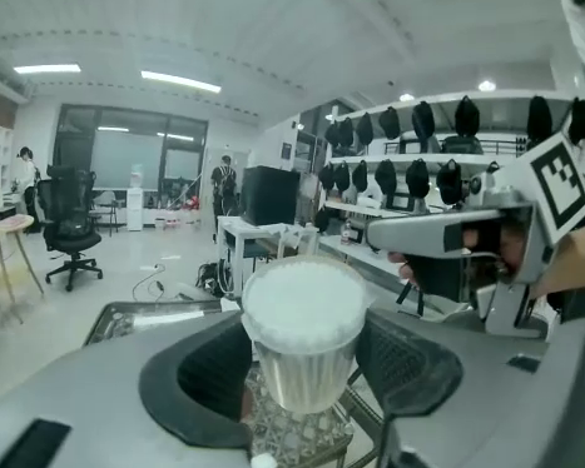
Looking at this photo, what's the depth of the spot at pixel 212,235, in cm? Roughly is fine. approximately 363 cm
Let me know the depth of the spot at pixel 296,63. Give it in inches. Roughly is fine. approximately 81 in
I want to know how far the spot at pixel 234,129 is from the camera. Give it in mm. approximately 4189 mm
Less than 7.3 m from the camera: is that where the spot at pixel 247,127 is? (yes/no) yes
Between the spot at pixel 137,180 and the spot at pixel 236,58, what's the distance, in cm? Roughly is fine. approximately 301 cm
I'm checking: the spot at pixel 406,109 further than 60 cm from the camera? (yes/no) yes
